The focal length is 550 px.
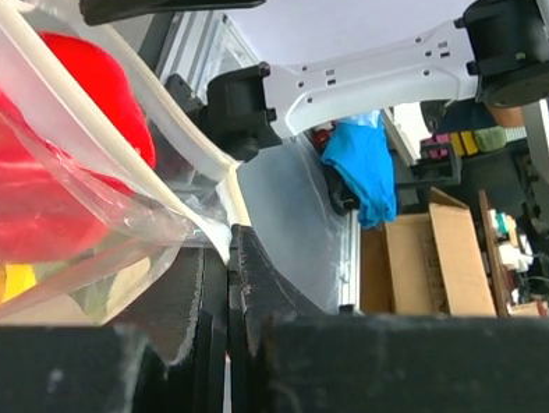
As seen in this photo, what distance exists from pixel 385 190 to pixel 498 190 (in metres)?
3.416

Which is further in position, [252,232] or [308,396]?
[252,232]

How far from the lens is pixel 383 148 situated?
40.88 inches

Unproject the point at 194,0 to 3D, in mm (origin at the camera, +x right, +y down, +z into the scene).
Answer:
(-35, -90, 231)

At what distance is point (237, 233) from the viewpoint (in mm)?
129

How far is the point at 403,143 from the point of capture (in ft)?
4.841

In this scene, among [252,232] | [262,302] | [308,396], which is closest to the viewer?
[308,396]

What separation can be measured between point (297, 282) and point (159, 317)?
0.761 meters

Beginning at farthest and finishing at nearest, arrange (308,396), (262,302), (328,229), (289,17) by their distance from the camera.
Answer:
(328,229) → (289,17) → (262,302) → (308,396)

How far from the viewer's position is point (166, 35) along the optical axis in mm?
695

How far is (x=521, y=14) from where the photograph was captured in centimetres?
46.7

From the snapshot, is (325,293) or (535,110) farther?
(535,110)

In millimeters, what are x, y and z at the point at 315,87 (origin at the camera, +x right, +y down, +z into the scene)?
(39, -114, 522)

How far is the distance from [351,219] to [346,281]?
0.148 m

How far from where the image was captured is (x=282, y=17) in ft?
2.703

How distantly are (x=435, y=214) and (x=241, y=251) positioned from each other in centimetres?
139.9

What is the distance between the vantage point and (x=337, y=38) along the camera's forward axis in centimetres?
84.9

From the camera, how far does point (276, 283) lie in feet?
0.323

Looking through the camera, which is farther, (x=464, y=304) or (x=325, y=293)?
(x=464, y=304)

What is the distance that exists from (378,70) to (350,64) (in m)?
0.028

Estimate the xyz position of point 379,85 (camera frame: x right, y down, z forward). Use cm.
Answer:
(9.7, -11.2, 50.7)

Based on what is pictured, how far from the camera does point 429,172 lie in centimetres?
210.6

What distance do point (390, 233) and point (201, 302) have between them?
144.5 cm
